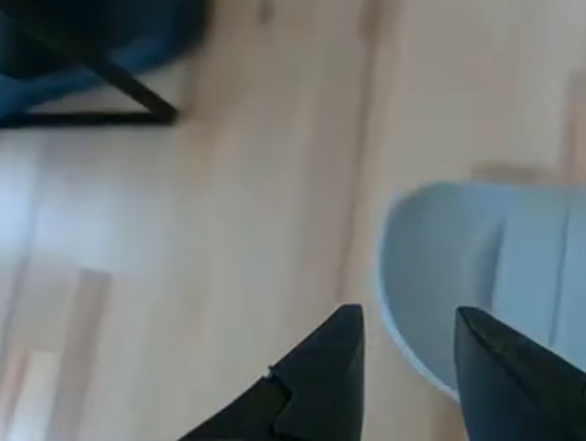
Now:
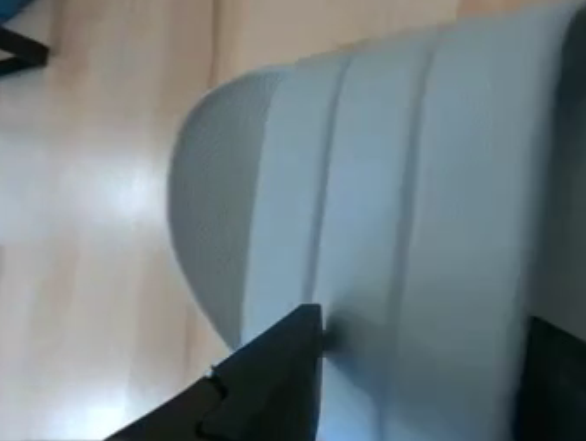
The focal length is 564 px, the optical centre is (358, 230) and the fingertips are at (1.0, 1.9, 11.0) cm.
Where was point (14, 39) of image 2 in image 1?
[148, 96]
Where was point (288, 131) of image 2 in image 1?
[528, 243]
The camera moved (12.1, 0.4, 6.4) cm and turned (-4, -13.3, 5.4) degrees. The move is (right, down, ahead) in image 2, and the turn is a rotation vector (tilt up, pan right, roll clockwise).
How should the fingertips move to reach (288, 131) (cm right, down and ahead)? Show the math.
In image 1: (528, 243)
Lens distortion: small
Corrected for the turn = (528, 243) rotated by (4, 13.3, -5.4) degrees = (684, 178)
Shift in x = 684 - 288 = 396 px
Pixels from centre = 684 - 358 = 326 px
Depth = (focal length · move right - pixels from centre · move ahead) / shift = (564 · 12.1 - 326 · 6.4) / 396 = (6824.4 - 2086.4) / 396 = 4738 / 396 = 12.0 cm
Right of the camera = (x - centre x) · depth / focal length = (288 - 358) · 12.0 / 564 = -1.5 cm
Down from the camera = (y - centre y) · depth / focal length = (131 - 230) · 12.0 / 564 = -2.1 cm
From the fingertips = (right, down, depth) - fingertips = (-1.5, -2.1, 12.0) - (1.0, 1.9, 11.0) = (-2.5, -4.0, 1.0) cm
Would closing now pinch that exact spot? no
